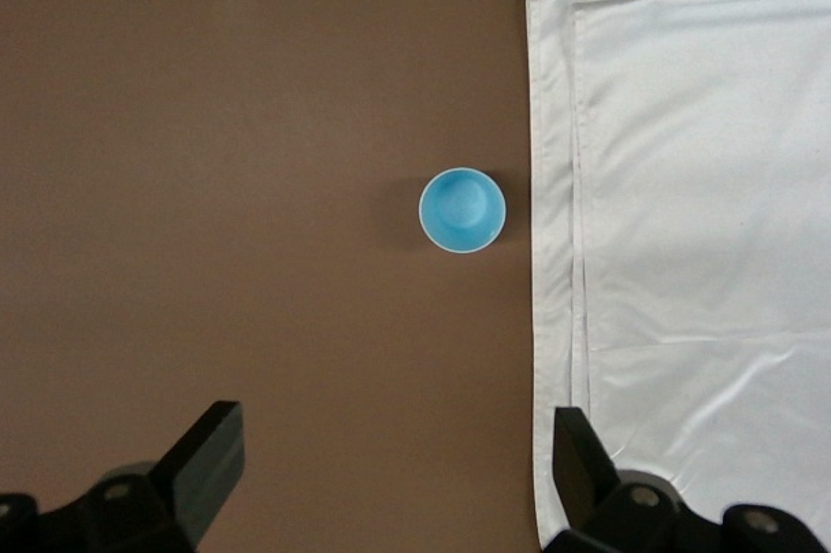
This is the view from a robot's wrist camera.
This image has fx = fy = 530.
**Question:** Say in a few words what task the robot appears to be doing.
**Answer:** Possibly reaching for a small container

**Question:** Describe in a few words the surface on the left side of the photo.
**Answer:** A plain brown surface

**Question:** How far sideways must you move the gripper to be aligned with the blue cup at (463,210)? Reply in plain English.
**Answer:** The lateral move that lines the hand up with the blue cup at (463,210) is 4.1cm to the right.

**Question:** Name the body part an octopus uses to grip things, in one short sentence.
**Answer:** An octopus grips things with the suckers on its arms.

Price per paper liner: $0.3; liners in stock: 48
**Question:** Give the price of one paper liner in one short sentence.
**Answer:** One paper liner costs $0.3.

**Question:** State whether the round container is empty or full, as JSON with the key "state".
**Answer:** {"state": "empty"}

